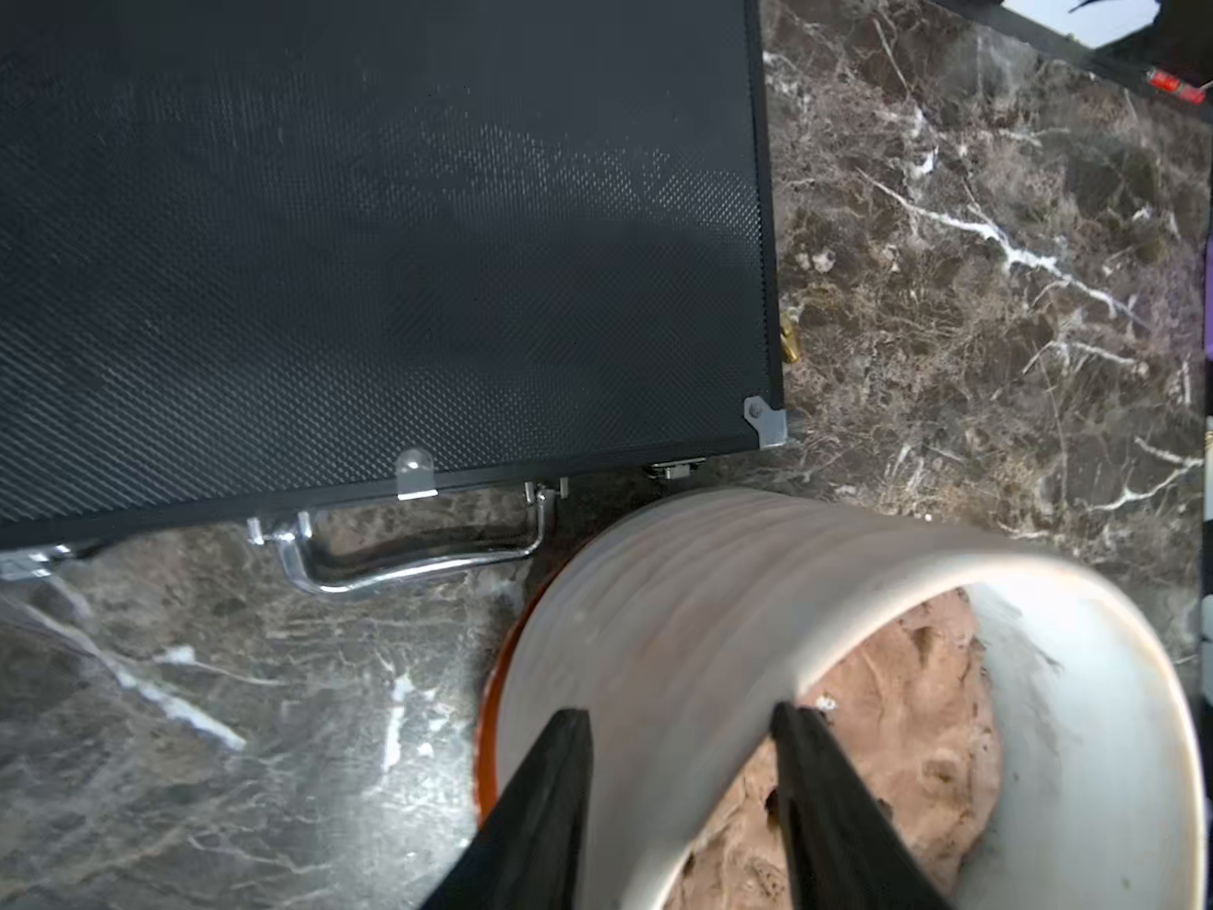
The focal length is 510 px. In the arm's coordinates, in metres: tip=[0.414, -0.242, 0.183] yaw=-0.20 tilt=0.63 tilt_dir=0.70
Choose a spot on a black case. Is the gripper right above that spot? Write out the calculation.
Black case: at (343, 232)
Going straight down, the gripper lands at: (682, 730)
Offset right in the image ~ -0.070 m
Offset up in the image ~ 0.113 m
Image right, in the arm's axes = (cos(yaw), sin(yaw)) = (cos(-0.20), sin(-0.20)) = (0.980, -0.199)
Image up, in the arm's axes = (-sin(yaw), cos(yaw)) = (0.199, 0.980)
Move = offset right * image right + offset up * image up = -0.070 * (0.980, -0.199) + 0.113 * (0.199, 0.980) = (-0.046, 0.125) m
Target = tip + move = (0.414, -0.242) + (-0.046, 0.125) = (0.368, -0.117) m
Distance to move = sqrt((-0.046)**2 + 0.125**2) = 0.133 m
Lined up (within 0.02 m)? 0.133 >= 0.02, so no
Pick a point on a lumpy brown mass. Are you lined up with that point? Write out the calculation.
Lumpy brown mass: at (940, 725)
Going straight down, the gripper lands at: (682, 730)
Offset right in the image ~ 0.124 m
Offset up in the image ~ -0.047 m
Image right, in the arm's axes = (cos(yaw), sin(yaw)) = (cos(-0.20), sin(-0.20)) = (0.980, -0.199)
Image up, in the arm's axes = (-sin(yaw), cos(yaw)) = (0.199, 0.980)
Move = offset right * image right + offset up * image up = 0.124 * (0.980, -0.199) + (-0.047) * (0.199, 0.980) = (0.112, -0.071) m
Target = tip + move = (0.414, -0.242) + (0.112, -0.071) = (0.526, -0.313) m
Distance to move = sqrt(0.112**2 + (-0.071)**2) = 0.133 m
Lined up (within 0.02 m)? 0.133 >= 0.02, so no
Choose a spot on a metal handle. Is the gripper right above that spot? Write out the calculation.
Metal handle: at (324, 579)
Going straight down, the gripper lands at: (682, 730)
Offset right in the image ~ -0.087 m
Offset up in the image ~ -0.001 m
Image right, in the arm's axes = (cos(yaw), sin(yaw)) = (cos(-0.20), sin(-0.20)) = (0.980, -0.199)
Image up, in the arm's axes = (-sin(yaw), cos(yaw)) = (0.199, 0.980)
Move = offset right * image right + offset up * image up = -0.087 * (0.980, -0.199) + (-0.001) * (0.199, 0.980) = (-0.085, 0.016) m
Target = tip + move = (0.414, -0.242) + (-0.085, 0.016) = (0.329, -0.226) m
Distance to move = sqrt((-0.085)**2 + 0.016**2) = 0.086 m
Lined up (within 0.02 m)? 0.086 >= 0.02, so no
